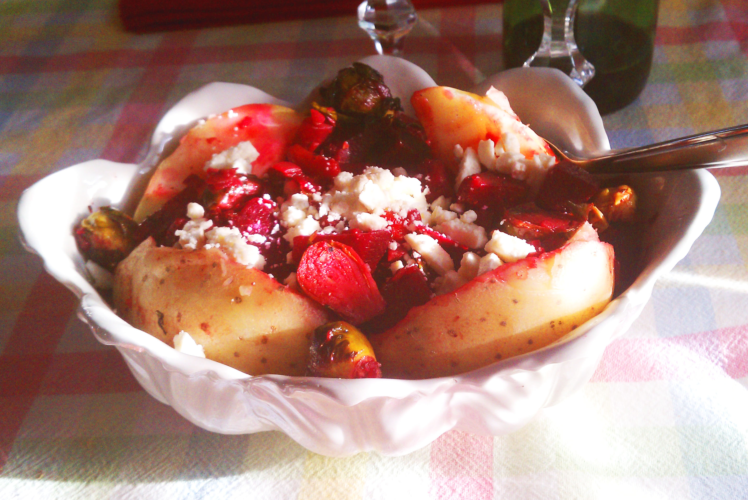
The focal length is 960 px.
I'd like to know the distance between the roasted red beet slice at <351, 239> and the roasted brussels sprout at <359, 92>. 2.9 inches
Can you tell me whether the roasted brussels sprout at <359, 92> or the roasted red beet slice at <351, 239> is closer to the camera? the roasted red beet slice
